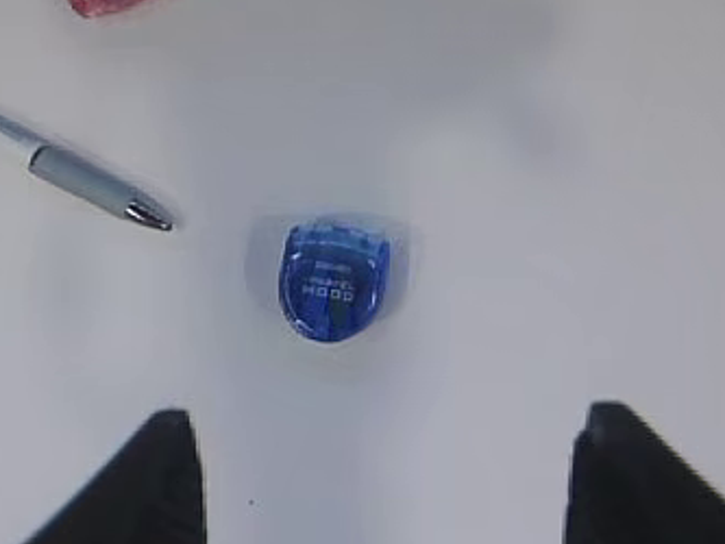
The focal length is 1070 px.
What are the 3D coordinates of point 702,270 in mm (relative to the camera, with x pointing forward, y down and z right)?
(375, 0, 120)

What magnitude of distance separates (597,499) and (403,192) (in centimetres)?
28.6

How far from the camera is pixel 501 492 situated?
1.258 feet

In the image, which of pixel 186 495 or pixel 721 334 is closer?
pixel 186 495

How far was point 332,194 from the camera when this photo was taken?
390mm

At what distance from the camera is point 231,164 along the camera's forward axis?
0.394 meters

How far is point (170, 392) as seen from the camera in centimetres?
39.7

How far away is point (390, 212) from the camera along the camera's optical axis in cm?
38.8

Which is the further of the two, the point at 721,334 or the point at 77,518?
the point at 721,334

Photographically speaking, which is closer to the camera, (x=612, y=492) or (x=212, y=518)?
(x=612, y=492)

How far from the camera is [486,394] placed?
1.260ft

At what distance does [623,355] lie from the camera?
378mm

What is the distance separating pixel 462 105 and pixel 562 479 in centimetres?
13.8

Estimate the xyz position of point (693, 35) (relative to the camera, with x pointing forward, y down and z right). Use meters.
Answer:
(0.376, -0.084, 0.118)

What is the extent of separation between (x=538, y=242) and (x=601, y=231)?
2.3cm

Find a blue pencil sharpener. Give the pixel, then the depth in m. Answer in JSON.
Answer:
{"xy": [336, 279], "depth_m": 0.371}

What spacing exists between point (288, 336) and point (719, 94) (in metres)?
0.177

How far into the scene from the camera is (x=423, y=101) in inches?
15.21
